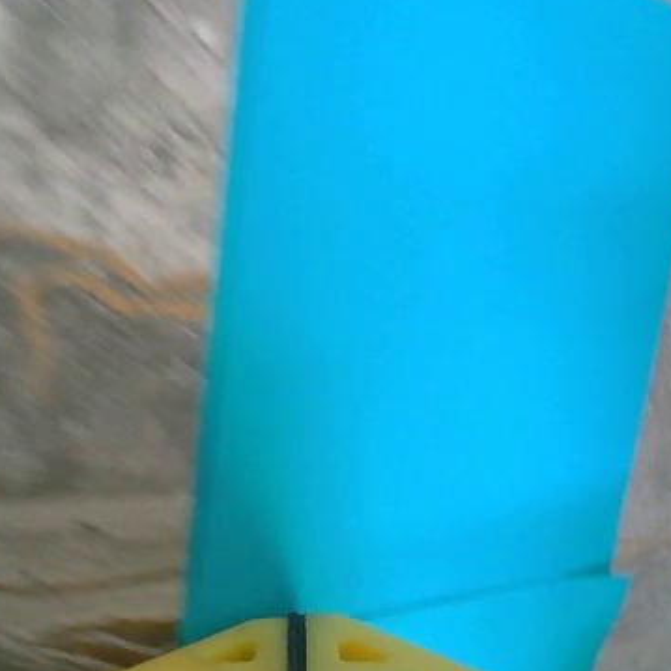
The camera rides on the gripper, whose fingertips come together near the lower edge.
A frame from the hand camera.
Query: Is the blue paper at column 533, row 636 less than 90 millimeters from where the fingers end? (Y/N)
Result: Y
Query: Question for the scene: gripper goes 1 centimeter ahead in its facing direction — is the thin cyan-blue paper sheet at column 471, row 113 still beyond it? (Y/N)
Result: Y
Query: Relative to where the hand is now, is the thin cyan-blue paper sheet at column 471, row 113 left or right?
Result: right
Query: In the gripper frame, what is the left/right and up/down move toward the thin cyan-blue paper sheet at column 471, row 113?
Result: right by 23 millimeters and up by 62 millimeters
